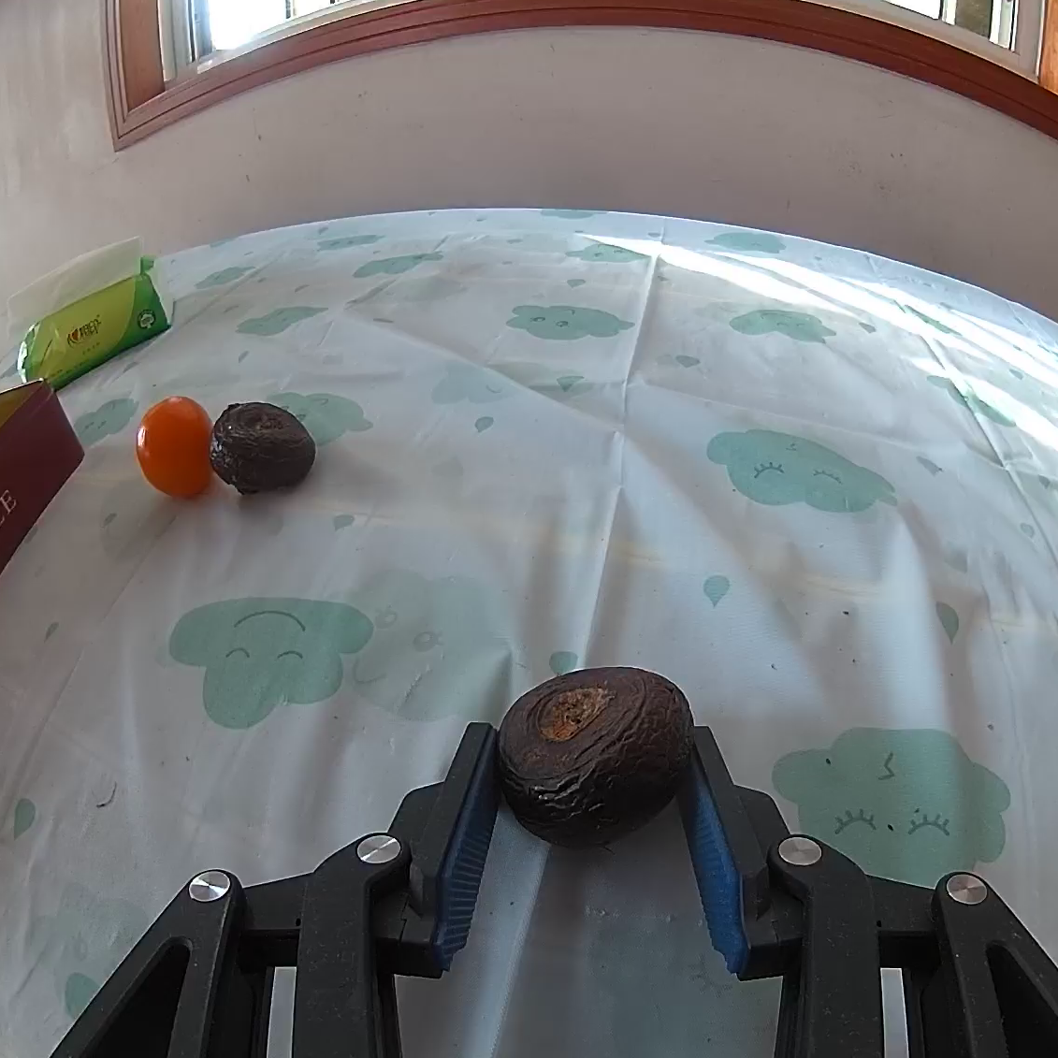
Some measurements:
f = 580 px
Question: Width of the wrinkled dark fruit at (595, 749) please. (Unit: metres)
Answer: 0.036 m

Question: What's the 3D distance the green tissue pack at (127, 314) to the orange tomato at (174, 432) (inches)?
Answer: 10.4 in

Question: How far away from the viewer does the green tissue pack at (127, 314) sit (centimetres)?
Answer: 28.6 cm

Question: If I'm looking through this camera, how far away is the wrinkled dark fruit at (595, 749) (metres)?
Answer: 0.100 m

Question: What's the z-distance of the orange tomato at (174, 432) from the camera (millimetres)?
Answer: 166 mm

